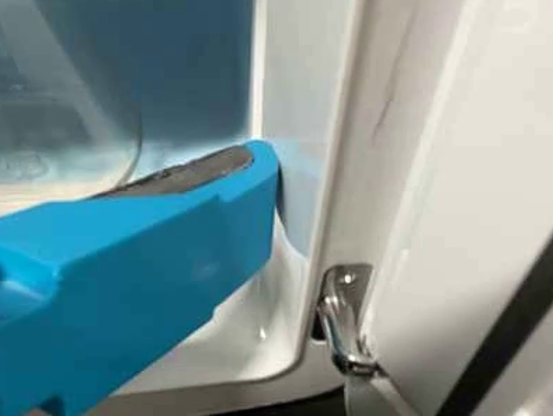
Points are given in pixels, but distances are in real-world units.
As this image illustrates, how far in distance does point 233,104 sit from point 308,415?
0.13m

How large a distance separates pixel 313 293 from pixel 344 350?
16mm

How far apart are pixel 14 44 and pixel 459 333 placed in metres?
0.15

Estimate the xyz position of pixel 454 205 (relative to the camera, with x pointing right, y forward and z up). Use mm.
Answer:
(31, 106, 0)

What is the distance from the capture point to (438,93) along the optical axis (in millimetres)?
101

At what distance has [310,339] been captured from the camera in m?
0.17

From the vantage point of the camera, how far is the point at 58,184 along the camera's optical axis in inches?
8.50

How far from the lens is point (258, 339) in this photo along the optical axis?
0.614ft

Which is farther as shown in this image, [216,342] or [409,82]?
[216,342]

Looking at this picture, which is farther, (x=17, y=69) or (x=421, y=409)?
(x=17, y=69)

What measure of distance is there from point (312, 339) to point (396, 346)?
4.0 cm

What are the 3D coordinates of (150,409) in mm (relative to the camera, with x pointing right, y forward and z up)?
(-38, 184, -61)

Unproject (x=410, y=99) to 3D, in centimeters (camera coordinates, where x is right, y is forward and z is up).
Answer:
(2.3, 10.7, 1.9)

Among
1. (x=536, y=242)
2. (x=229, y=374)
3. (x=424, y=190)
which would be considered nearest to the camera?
(x=536, y=242)

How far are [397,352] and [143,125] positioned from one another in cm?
14.6

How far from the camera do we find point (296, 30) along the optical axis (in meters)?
0.14

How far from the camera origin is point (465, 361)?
0.385 ft

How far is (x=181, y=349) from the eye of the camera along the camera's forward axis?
0.18 meters

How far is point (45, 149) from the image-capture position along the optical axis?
21.1 cm

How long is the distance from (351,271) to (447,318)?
1.33 inches

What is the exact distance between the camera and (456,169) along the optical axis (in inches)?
4.04

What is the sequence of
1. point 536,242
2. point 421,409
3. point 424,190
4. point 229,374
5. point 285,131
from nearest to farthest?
point 536,242 < point 424,190 < point 421,409 < point 285,131 < point 229,374

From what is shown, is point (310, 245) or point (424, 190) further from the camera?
point (310, 245)
